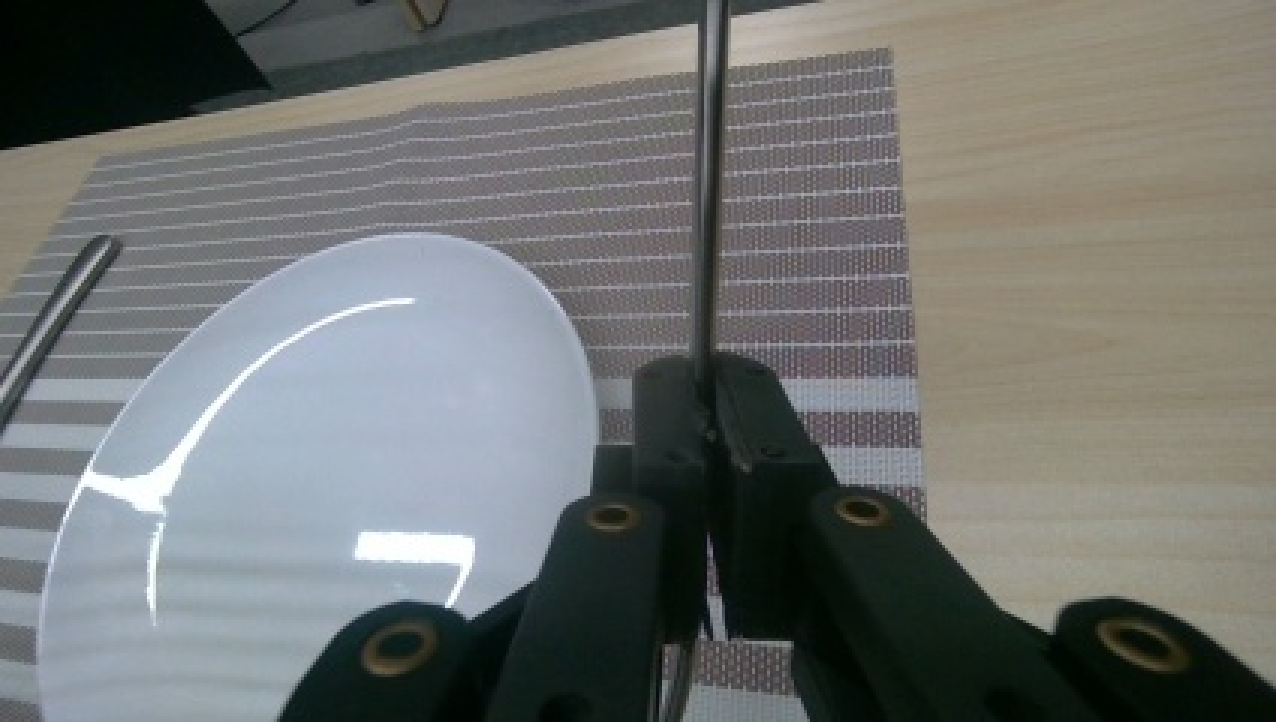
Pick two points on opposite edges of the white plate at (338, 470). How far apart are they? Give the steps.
Actual size: about 19.9 cm
Edges: (44, 613), (576, 340)
Apparent size = sqrt((576 - 44)^2 + (613 - 340)^2) = 598 px
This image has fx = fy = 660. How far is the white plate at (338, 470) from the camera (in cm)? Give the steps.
Distance from the camera = focal length * actual size / apparent size = 660 * 19.9 / 598 = 22.0 cm
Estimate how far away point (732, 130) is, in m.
0.27
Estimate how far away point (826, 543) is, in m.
0.07
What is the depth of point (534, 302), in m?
0.23
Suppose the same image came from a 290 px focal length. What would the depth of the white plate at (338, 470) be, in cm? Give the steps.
Distance from the camera = focal length * actual size / apparent size = 290 * 19.9 / 598 = 9.7 cm
